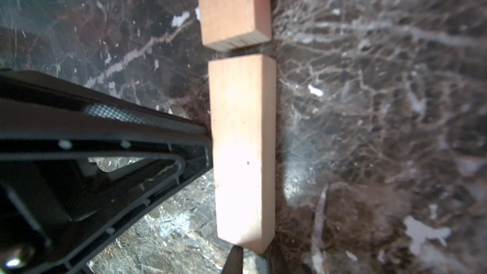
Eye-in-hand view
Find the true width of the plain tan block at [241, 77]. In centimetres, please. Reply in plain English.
2.7 cm, roughly.
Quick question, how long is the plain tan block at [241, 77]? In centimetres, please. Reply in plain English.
Best guess, 7.4 cm.
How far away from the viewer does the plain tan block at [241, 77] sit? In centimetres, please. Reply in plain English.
It's about 7.2 cm away.
